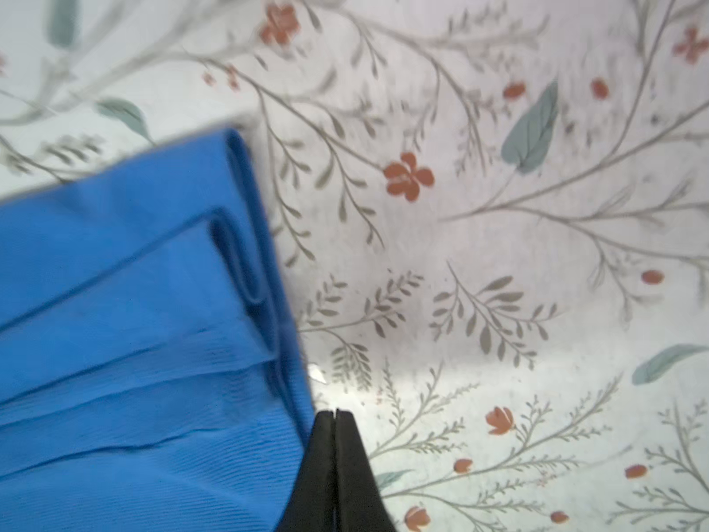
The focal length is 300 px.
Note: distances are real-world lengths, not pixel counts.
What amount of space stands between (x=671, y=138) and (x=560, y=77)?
1.84 inches

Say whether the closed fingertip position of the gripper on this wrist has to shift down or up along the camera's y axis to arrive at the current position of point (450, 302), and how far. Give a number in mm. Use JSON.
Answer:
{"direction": "up", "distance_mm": 34}

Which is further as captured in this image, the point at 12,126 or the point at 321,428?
the point at 12,126

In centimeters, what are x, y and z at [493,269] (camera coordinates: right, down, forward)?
(5.6, 0.1, 12.5)

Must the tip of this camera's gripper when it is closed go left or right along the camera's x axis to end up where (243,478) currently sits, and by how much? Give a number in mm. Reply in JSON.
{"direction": "left", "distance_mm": 42}

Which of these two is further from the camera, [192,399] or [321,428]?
[192,399]

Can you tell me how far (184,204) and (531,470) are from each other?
0.181 m

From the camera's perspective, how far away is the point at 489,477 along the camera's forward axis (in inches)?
5.40

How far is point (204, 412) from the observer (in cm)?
12.1

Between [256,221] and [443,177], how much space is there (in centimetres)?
7.8

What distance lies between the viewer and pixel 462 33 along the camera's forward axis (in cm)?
11.4

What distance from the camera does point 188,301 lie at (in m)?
0.114

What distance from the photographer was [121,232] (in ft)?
0.374

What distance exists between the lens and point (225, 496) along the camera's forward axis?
130mm

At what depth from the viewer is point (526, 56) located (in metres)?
0.115

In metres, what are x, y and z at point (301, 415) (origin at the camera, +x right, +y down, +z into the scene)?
(-0.023, 0.060, 0.129)

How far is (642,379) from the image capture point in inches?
5.15

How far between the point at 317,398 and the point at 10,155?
168 millimetres

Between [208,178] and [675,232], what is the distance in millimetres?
182

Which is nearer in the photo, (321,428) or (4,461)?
(321,428)

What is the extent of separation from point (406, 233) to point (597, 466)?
0.410 ft

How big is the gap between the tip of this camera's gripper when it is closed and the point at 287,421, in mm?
40

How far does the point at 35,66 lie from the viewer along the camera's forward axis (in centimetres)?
11.5

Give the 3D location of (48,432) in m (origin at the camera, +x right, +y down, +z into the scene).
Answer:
(-0.131, 0.067, 0.120)

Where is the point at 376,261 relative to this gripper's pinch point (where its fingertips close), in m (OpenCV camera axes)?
(0.016, -0.050, 0.030)
